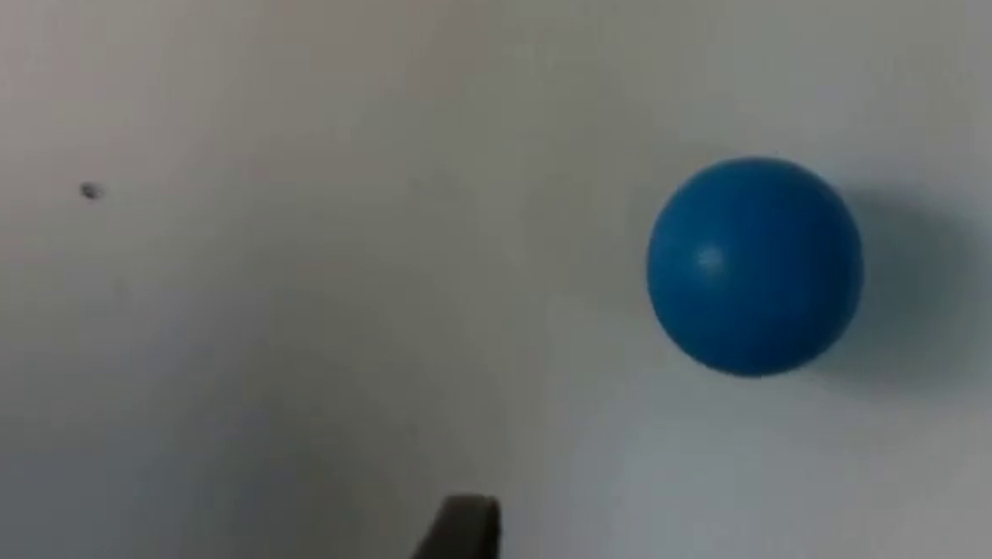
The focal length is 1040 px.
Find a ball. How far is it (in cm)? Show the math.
Pixel: (757, 265)
Opposite edges: (755, 158), (755, 376)
Size in the image = 376 - 158 = 218 px
Physical size ≈ 4.5 cm
Distance = focal length * physical size / size in the image = 1040 * 4.5 / 218 = 21.5 cm
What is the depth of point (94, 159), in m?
0.236
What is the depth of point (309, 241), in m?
0.237
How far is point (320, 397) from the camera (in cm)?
24.1
